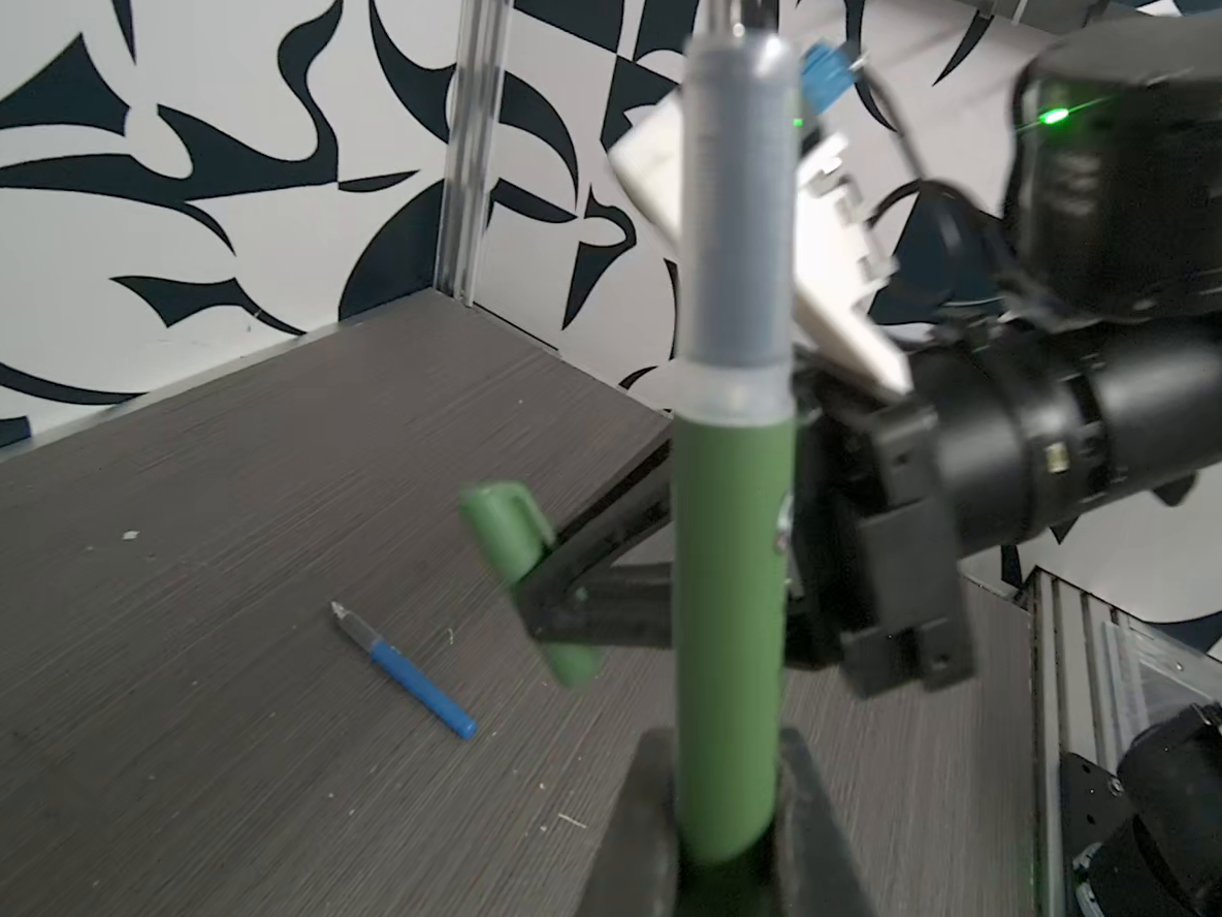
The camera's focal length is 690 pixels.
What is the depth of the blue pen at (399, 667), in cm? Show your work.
True size ≈ 12.3 cm
Edge pixels: (331, 606), (473, 734)
Apparent size = √((473 − 331)² + (734 − 606)²) = 191 px
Distance = focal length × true size / apparent size = 690 × 12.3 / 191 = 44.4 cm
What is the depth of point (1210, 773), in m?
0.362
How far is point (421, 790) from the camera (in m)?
0.374
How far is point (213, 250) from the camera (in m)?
0.579
